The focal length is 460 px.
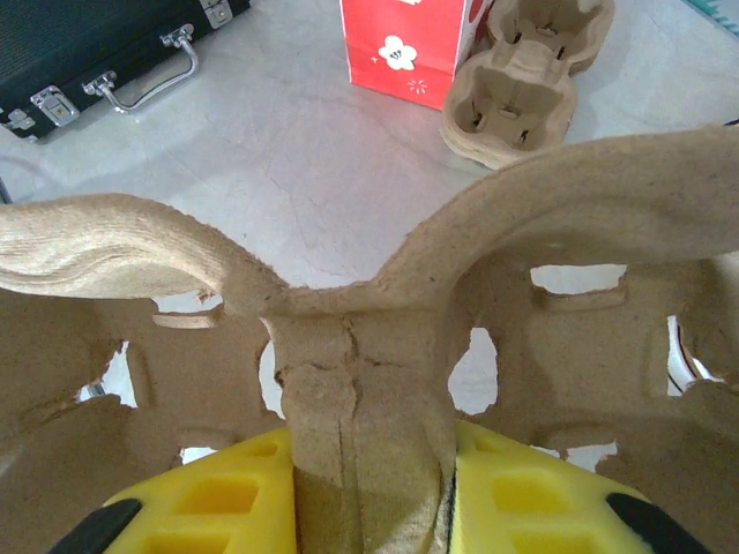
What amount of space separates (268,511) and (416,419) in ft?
0.082

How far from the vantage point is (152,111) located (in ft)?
1.589

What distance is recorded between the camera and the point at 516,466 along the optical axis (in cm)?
7.1

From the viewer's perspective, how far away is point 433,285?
0.223 feet

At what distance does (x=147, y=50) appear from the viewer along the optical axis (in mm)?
471

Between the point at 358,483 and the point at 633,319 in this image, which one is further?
the point at 633,319

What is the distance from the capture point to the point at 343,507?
0.071 metres

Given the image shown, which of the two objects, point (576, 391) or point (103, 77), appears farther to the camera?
point (103, 77)

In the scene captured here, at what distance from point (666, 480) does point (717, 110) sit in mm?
487

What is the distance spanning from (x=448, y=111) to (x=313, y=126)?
146mm

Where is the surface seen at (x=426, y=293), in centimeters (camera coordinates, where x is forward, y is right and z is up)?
(6.8, 0.9, -0.2)

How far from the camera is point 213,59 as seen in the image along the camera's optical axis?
1.646 feet

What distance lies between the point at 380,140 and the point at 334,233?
0.110m

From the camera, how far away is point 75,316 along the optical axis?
11.5 centimetres

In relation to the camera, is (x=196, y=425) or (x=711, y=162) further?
(x=196, y=425)

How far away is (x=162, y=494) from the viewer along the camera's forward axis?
64 millimetres

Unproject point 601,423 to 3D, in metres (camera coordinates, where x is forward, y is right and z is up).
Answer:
(0.105, 0.055, -0.034)

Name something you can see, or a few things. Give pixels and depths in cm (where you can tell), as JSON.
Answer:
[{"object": "cardboard carrier", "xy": [554, 290]}, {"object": "brown moulded-pulp cup carrier", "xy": [577, 208], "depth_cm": 7.0}]
